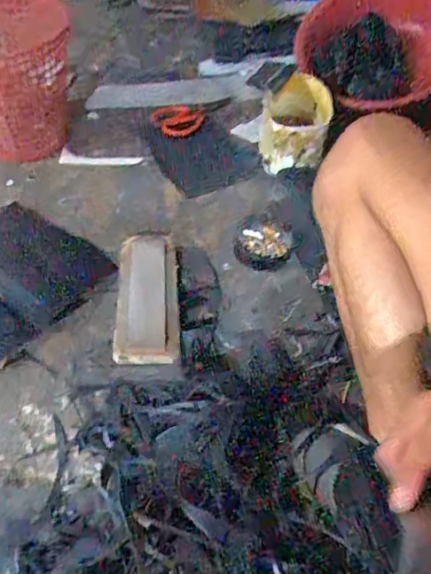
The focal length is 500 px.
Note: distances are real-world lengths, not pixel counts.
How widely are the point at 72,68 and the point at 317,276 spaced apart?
1.842ft

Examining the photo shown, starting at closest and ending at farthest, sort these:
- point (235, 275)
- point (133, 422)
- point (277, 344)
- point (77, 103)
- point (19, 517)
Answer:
point (19, 517) < point (133, 422) < point (277, 344) < point (235, 275) < point (77, 103)

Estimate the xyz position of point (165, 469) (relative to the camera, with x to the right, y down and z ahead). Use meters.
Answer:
(-0.058, 0.211, 0.576)

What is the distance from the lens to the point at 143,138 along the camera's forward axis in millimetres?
1071

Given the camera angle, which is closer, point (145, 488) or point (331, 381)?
point (145, 488)

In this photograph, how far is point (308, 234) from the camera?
2.730ft

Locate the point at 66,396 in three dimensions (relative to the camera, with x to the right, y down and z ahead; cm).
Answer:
(-19.8, 14.5, 65.1)

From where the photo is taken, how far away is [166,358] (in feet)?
2.10

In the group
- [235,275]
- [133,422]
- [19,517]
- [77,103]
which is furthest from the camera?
[77,103]

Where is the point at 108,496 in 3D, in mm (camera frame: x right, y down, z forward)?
(-121, 237, 561)

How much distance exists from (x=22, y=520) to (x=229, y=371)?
1.006ft

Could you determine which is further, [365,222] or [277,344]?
[277,344]

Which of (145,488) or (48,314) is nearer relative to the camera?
(145,488)

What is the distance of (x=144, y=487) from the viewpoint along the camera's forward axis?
562 millimetres

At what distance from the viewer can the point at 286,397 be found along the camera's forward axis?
0.66 metres

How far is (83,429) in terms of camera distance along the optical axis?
62.6 cm

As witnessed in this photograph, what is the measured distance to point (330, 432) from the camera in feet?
1.98

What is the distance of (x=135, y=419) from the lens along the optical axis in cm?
63.0

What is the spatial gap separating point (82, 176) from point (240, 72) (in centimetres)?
48.6

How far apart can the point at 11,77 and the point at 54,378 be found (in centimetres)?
54.5

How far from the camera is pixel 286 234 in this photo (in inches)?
32.97

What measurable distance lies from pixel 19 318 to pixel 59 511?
286mm

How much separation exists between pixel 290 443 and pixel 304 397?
0.247 feet
